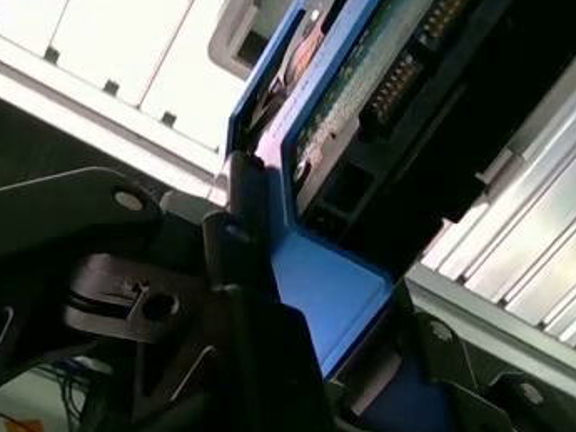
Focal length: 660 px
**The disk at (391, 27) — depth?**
Approximately 13.5 cm

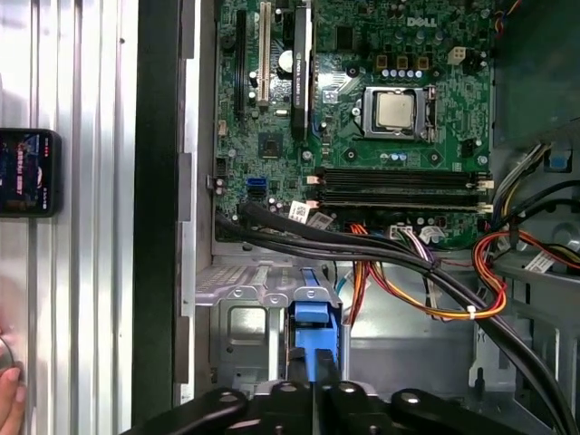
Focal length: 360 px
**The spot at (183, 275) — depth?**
Approximately 16.7 cm

